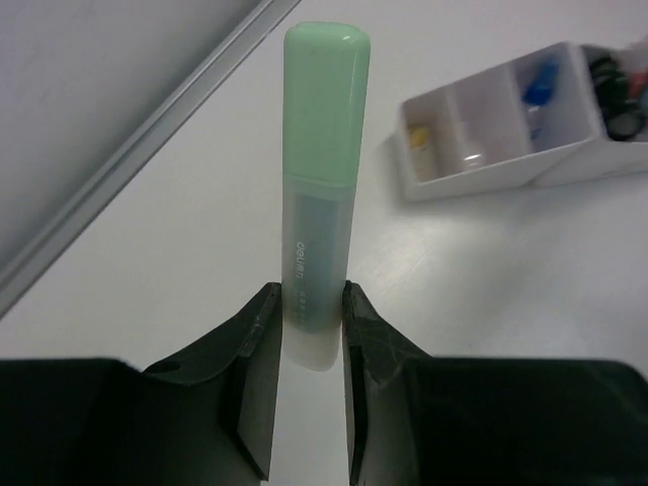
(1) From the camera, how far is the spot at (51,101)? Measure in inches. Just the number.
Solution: 16.4
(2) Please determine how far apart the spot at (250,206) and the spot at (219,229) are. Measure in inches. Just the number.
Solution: 1.8
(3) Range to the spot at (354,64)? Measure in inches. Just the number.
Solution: 3.8
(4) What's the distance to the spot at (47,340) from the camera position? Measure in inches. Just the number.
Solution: 18.1
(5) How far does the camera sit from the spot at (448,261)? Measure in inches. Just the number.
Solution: 17.4
